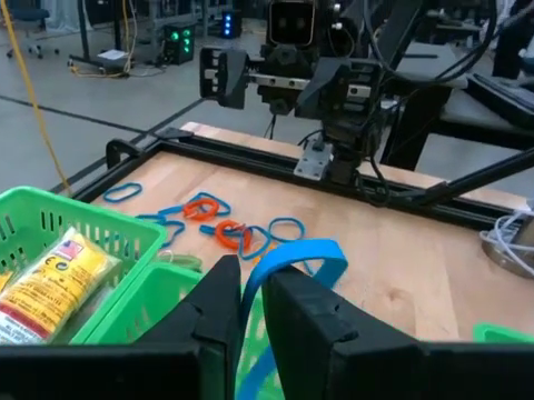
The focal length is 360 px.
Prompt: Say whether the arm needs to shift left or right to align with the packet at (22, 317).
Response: left

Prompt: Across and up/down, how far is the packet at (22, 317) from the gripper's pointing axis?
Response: 3.6 inches to the left, 1.6 inches down

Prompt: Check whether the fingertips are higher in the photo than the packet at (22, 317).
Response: yes

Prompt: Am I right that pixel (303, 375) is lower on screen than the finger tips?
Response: yes

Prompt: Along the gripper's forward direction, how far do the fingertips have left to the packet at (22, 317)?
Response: 1.1 inches

